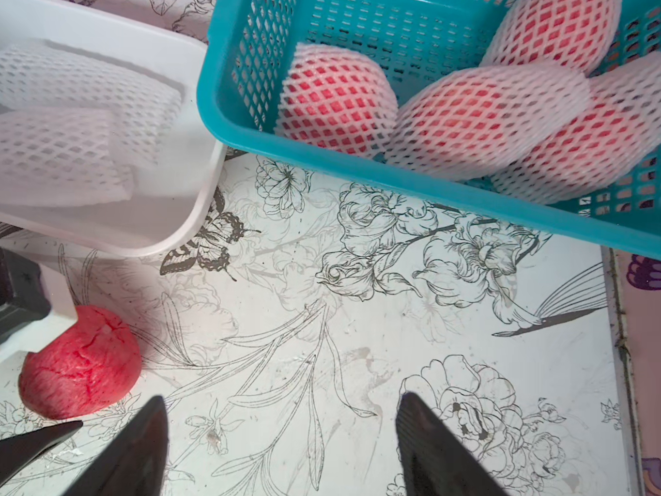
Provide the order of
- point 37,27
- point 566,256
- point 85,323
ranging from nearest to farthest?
point 85,323, point 37,27, point 566,256

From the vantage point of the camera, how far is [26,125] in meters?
0.203

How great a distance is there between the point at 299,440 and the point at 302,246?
148mm

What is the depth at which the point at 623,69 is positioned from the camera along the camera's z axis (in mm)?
268

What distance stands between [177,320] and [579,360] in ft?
1.135

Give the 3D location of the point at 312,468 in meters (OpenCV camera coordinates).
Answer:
(-0.017, 0.164, 0.273)

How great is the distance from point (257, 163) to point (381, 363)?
0.647ft

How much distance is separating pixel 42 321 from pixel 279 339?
17.2cm

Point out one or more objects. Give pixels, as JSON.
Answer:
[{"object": "white tub", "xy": [127, 245]}]

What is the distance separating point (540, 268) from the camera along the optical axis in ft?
1.073

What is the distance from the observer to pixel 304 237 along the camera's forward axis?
294 mm

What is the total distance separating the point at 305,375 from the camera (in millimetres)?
280

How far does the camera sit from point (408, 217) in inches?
12.32

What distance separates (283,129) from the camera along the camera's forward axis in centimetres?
24.6

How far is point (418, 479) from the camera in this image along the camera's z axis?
91mm

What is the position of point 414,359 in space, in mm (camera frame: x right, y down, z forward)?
(68, 88, 298)

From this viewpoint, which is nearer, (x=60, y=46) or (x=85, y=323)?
(x=85, y=323)

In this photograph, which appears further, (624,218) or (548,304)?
(548,304)
